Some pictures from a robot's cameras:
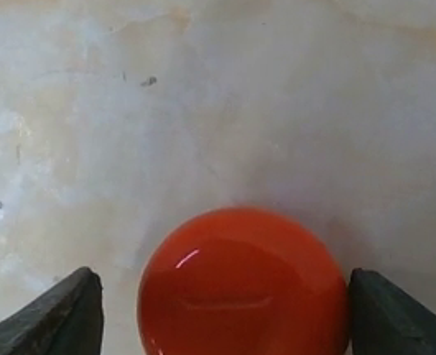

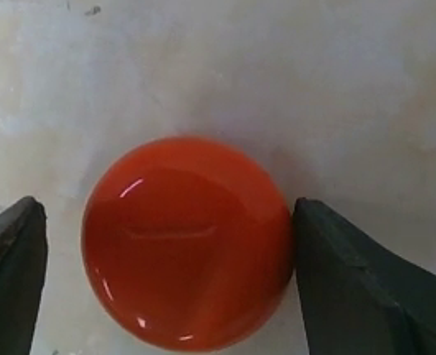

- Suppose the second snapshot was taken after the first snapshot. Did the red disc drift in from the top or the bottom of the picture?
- The bottom
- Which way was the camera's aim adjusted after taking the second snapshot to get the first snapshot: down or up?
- Up
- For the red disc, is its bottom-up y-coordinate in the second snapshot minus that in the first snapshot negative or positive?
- Positive
